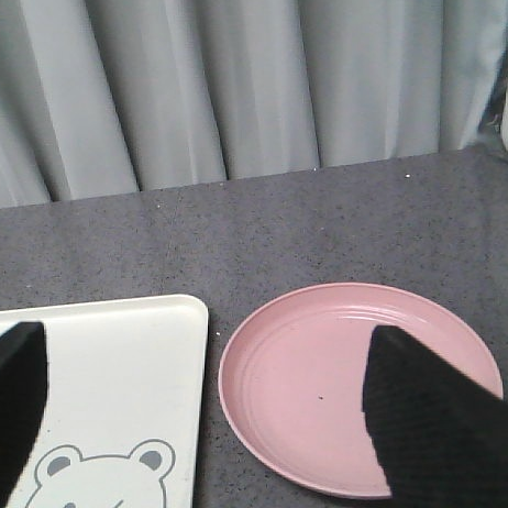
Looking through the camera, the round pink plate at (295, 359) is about 452 mm away.
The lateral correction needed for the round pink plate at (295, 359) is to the right.
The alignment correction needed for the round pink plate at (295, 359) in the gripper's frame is 74 mm to the right and 193 mm down.
